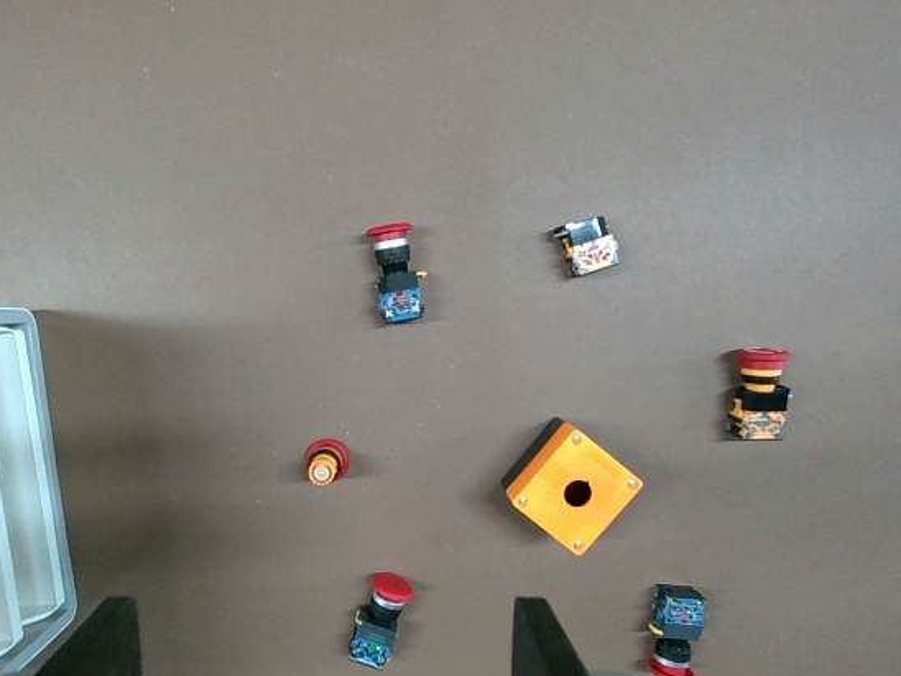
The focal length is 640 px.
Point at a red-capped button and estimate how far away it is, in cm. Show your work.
Position in the image: (395, 591)
Opposite edges: (378, 574), (407, 603)
Apparent size = √((407 − 378)² + (603 − 574)²) = 41 px
Physical size ≈ 3.6 cm
Distance from the camera = focal length × physical size / apparent size = 640 × 3.6 / 41 = 56.2 cm
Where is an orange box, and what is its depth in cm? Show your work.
Position in the image: (566, 484)
Opposite edges: (538, 524), (601, 448)
Apparent size = √((601 − 538)² + (524 − 448)²) = 99 px
Physical size ≈ 7.7 cm
Distance from the camera = focal length × physical size / apparent size = 640 × 7.7 / 99 = 49.8 cm
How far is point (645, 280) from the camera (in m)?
0.532
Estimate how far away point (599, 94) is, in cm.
51.2
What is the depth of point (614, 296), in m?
0.535
